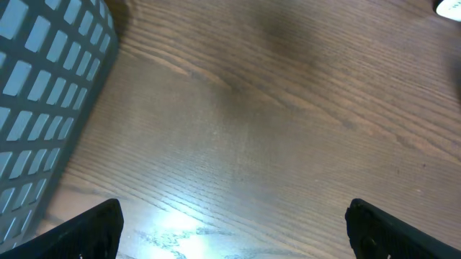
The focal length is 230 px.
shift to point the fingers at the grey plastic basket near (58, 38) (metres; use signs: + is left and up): [0.15, 0.06]
